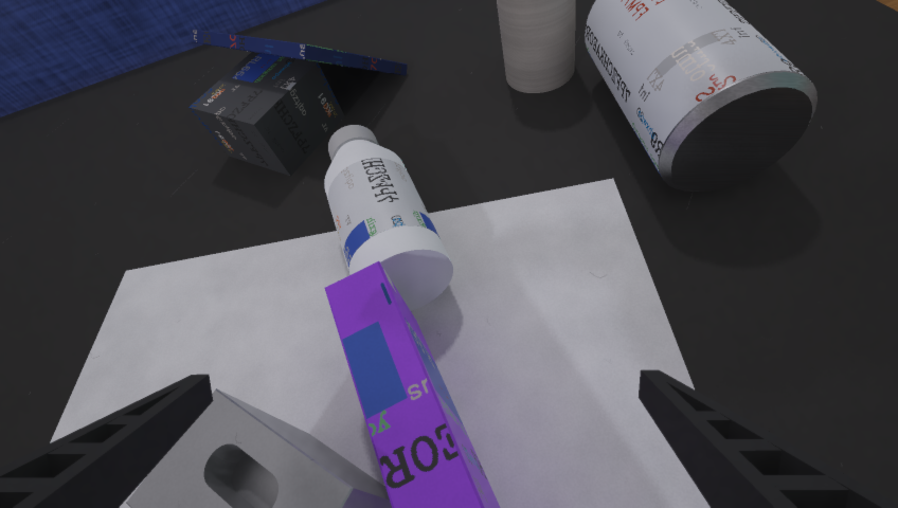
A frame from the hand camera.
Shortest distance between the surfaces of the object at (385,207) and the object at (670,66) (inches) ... 4.2in
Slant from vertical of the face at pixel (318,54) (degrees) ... 0 degrees
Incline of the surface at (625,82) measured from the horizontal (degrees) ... 77 degrees
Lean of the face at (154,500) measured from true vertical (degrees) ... 90 degrees
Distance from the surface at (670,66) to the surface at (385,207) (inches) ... 5.7in
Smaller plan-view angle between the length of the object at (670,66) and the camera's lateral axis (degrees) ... 83 degrees
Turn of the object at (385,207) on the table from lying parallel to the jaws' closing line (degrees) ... 69 degrees
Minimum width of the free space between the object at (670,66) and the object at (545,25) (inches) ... 0.3in
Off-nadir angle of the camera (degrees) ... 37 degrees
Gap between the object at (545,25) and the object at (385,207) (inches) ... 4.1in
